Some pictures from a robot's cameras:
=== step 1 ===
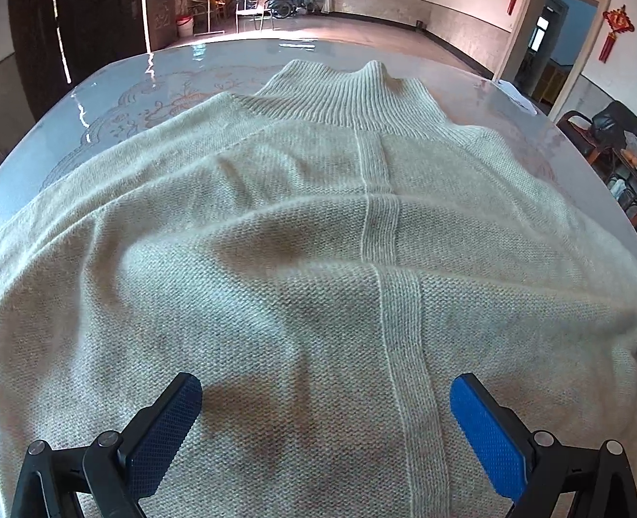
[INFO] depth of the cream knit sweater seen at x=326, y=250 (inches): 5.4
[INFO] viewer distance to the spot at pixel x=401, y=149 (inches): 7.8
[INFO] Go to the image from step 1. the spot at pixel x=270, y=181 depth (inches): 6.4
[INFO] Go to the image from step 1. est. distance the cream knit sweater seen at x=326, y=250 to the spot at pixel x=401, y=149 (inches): 4.4
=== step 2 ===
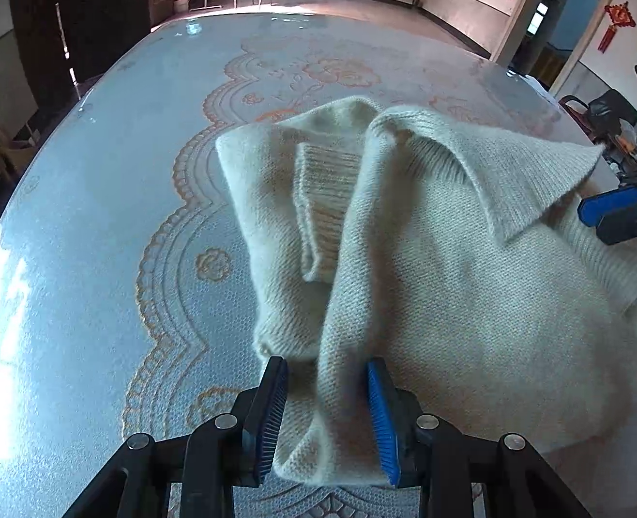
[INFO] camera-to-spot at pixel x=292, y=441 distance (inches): 4.3
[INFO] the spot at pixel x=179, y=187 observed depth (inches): 8.7
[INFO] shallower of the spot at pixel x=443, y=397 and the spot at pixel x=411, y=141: spot at pixel x=443, y=397
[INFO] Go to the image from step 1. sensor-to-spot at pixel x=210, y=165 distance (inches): 6.6
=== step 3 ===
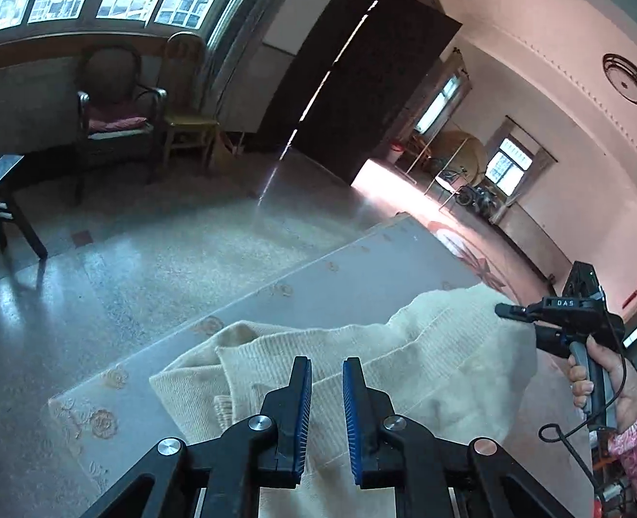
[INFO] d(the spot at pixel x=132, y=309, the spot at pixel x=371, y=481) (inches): 53.5
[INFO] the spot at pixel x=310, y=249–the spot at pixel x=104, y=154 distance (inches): 59.3
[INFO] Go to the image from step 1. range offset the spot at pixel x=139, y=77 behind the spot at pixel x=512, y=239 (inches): 4.8
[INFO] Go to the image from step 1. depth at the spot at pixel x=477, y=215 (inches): 6.7
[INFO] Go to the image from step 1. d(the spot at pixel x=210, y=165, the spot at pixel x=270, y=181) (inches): 1.6
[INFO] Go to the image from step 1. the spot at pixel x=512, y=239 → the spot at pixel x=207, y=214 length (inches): 7.1
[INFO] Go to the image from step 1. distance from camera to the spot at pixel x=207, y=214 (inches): 5.7
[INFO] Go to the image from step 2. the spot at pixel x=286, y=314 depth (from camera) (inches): 5.3
